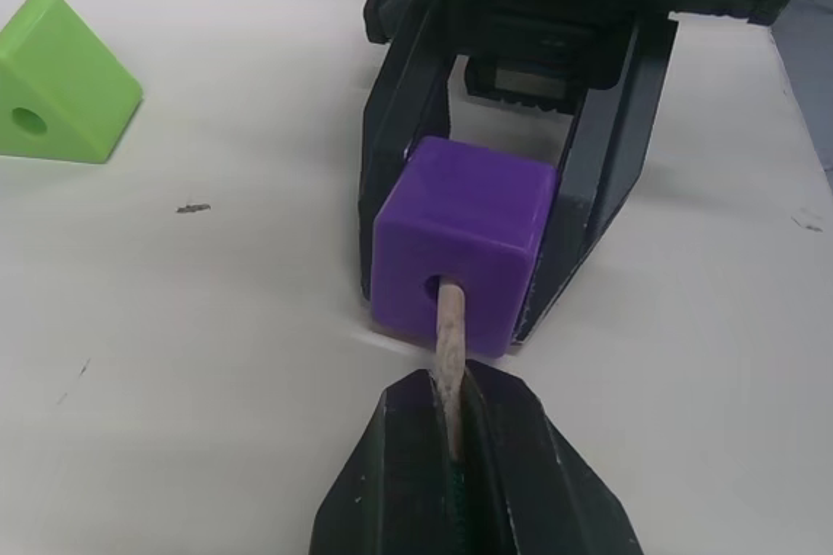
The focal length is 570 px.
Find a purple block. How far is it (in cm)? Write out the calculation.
Position in the image: (463, 241)
Edges: (374, 225), (534, 265)
Apparent size = sqrt((534 - 374)**2 + (265 - 225)**2) = 165 px
Real size ~ 2.8 cm
Depth = focal length * real size / apparent size = 570 * 2.8 / 165 = 9.7 cm
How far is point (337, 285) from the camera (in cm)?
12.0
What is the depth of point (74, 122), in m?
0.13
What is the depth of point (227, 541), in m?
0.09
